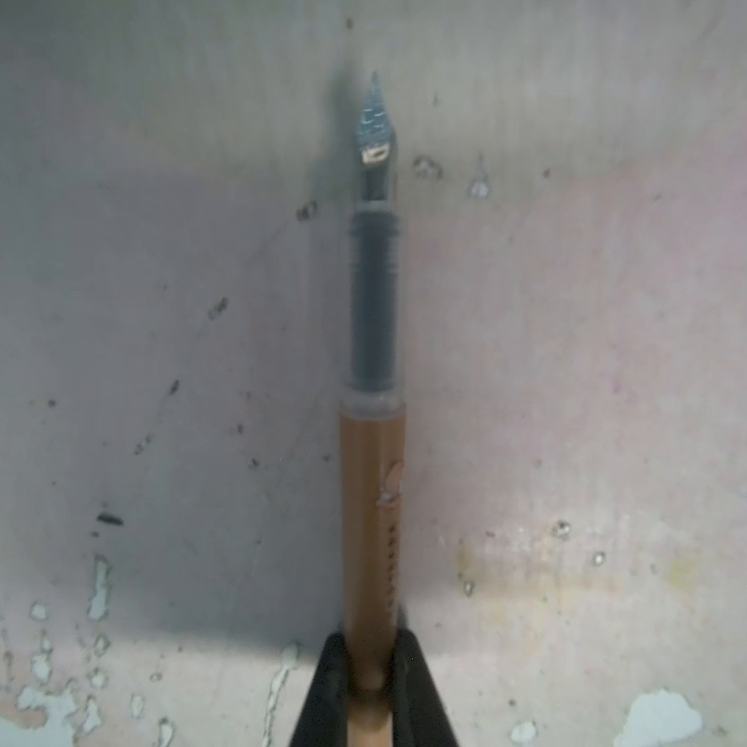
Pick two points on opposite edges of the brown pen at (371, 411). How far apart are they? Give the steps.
Actual size ≈ 1.1 cm
Edges: (340, 411), (404, 411)
Size in pixels = 404 - 340 = 64 px
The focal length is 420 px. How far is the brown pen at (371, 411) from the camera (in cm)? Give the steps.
Depth = focal length · actual size / size in pixels = 420 · 1.1 / 64 = 7.2 cm
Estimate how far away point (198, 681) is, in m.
0.097
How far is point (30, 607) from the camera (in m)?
0.092
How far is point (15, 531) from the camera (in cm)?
8.6
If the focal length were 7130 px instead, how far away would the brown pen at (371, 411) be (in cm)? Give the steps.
Depth = focal length · actual size / size in pixels = 7130 · 1.1 / 64 = 122.5 cm
